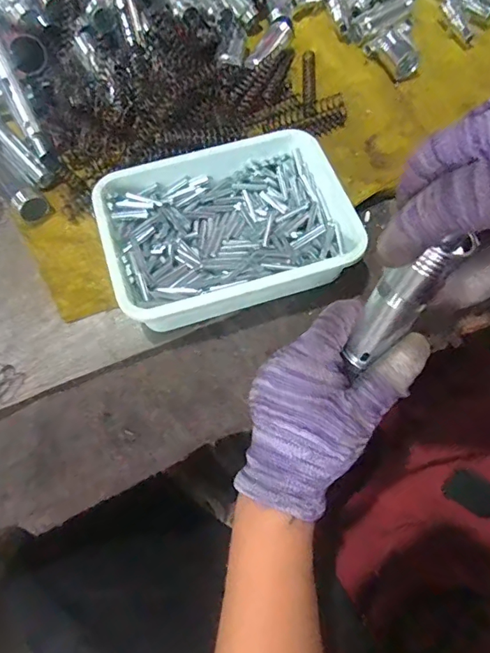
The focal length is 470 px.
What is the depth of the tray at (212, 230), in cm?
34.8
